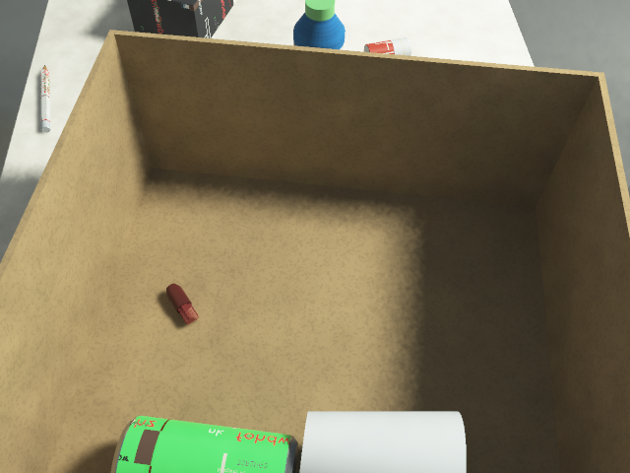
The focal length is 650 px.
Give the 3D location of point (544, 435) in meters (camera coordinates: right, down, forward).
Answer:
(0.182, 0.157, 0.519)

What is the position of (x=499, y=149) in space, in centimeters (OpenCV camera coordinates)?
(16.6, -7.9, 59.1)

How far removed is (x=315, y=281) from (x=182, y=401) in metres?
0.158

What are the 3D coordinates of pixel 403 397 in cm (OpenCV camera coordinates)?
(7.2, 13.2, 53.5)

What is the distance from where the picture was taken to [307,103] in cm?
57.3

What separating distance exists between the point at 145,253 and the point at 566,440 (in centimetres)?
39.3

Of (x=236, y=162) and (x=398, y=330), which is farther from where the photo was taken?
(x=236, y=162)

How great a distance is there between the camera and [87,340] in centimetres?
54.6

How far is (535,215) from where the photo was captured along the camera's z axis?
2.116 ft

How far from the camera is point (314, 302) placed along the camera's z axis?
23.00 inches

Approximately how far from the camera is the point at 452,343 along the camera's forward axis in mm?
564

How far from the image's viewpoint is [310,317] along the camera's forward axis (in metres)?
0.575

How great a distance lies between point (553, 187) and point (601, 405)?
224 millimetres

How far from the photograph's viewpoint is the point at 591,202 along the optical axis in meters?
0.501

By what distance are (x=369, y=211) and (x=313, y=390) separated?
0.194 m

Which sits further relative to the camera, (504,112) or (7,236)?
(7,236)

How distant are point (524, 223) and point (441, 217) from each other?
0.263ft

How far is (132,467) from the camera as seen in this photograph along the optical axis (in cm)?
43.5

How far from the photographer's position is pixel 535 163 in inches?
23.63

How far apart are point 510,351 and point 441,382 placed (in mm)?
69

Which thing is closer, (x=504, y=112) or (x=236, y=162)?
(x=504, y=112)
